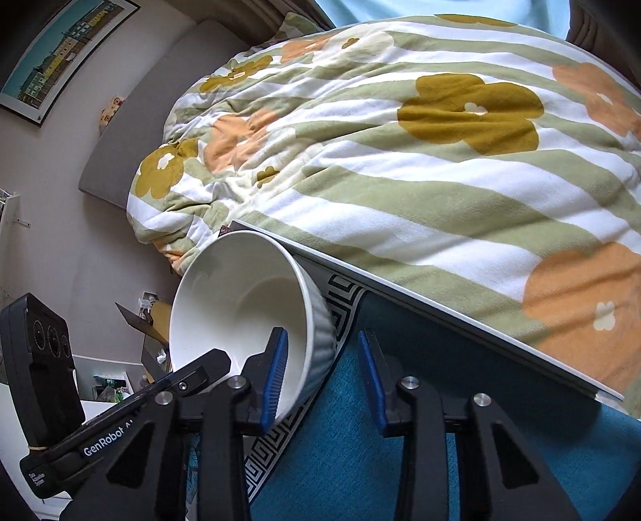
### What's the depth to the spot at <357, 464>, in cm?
Around 12.5cm.

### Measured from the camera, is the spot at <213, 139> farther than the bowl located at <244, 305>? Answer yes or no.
yes

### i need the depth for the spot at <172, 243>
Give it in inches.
It's about 27.1in away.

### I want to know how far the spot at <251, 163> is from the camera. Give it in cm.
The spot at <251, 163> sits about 60.6cm away.

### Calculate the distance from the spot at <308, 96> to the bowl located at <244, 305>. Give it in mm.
~653mm

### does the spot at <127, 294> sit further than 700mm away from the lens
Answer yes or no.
yes

